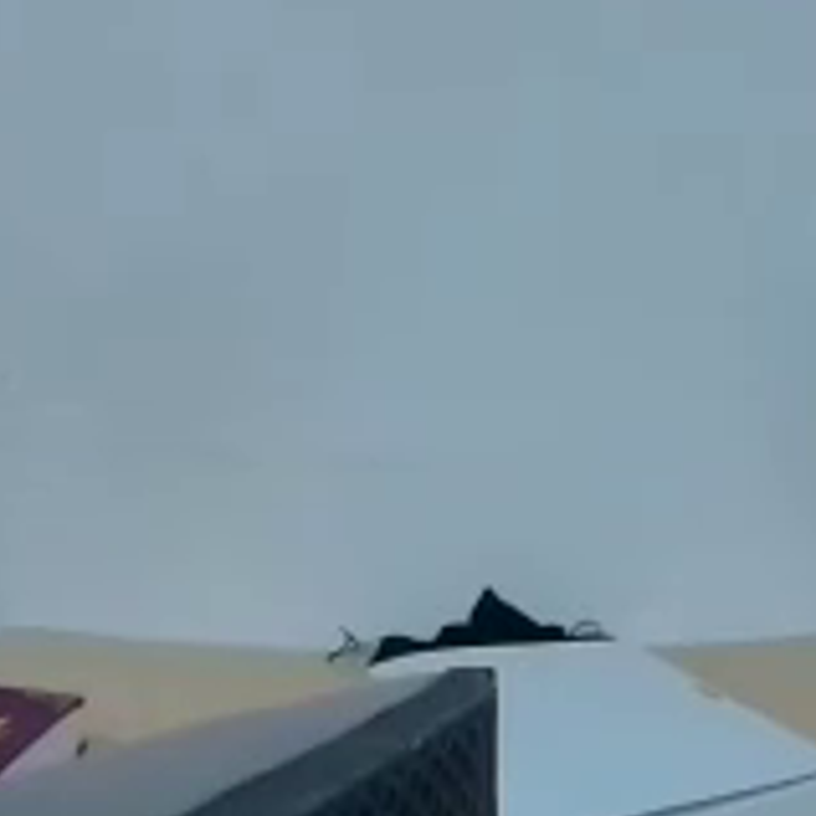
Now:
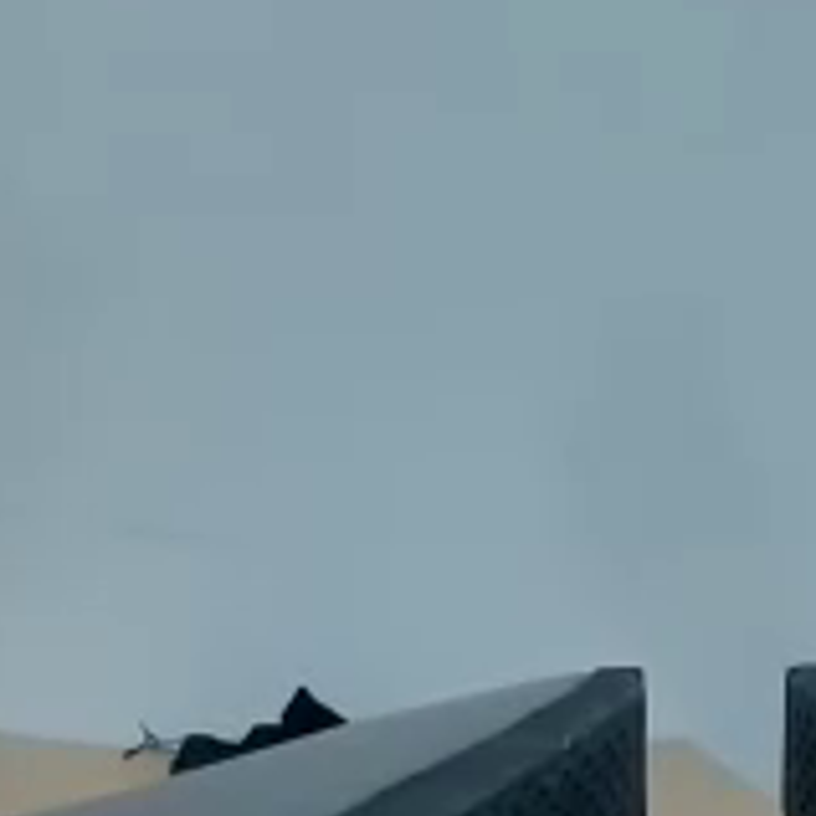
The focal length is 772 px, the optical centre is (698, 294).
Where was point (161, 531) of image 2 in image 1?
[354, 453]
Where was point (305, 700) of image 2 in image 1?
[491, 600]
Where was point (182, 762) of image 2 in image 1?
[381, 660]
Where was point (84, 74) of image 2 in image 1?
[244, 54]
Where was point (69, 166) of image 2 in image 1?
[241, 138]
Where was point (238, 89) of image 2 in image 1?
[385, 49]
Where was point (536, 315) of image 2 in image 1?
[684, 229]
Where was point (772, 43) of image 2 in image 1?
out of view
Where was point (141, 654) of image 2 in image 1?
[341, 566]
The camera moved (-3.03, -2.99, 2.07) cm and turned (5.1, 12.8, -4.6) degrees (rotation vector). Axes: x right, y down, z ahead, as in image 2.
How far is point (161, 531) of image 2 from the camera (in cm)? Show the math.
Same point in image 1: (354, 453)
Lens distortion: too large to triangulate
Depth ≈ 64.3 cm
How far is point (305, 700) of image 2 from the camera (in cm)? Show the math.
Same point in image 1: (491, 600)
Lens distortion: too large to triangulate
Depth ≈ 67.3 cm
